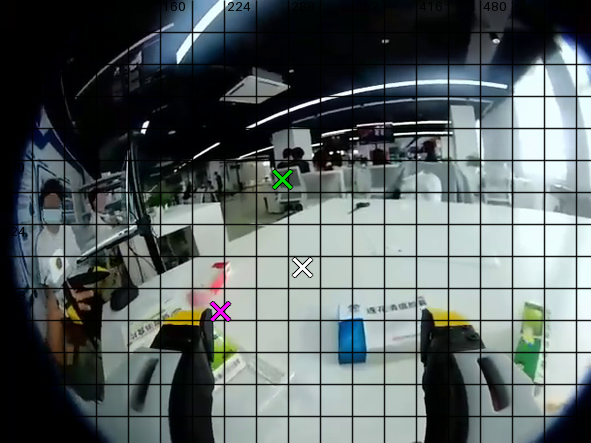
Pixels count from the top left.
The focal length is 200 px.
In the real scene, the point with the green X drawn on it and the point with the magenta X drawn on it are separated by 2.687 metres, point to point.
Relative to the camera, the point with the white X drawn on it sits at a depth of 0.414 metres.
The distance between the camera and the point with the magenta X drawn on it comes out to 0.281 metres.
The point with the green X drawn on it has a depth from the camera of 2.816 metres.
